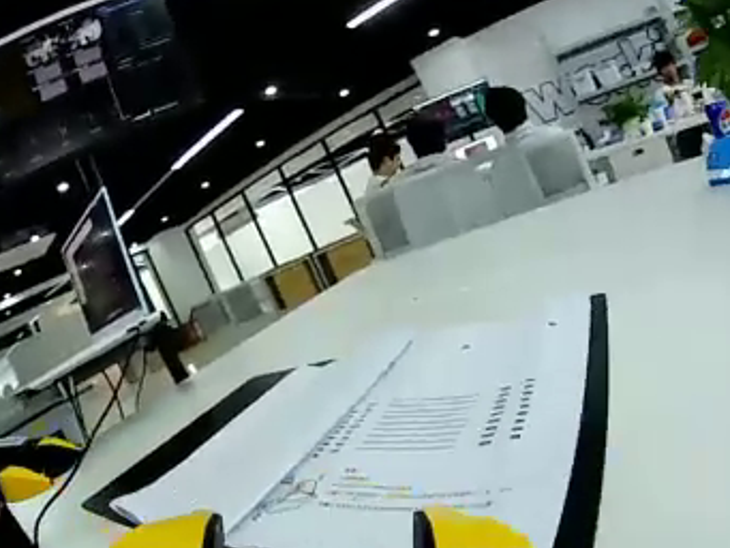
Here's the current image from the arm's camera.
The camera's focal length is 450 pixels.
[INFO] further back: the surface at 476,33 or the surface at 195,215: surface at 195,215
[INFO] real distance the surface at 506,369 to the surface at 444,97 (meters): 3.25
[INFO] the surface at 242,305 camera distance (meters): 5.46
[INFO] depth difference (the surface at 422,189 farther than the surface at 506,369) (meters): 1.14
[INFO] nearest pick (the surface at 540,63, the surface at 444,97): surface at 444,97
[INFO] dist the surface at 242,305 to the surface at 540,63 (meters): 4.60
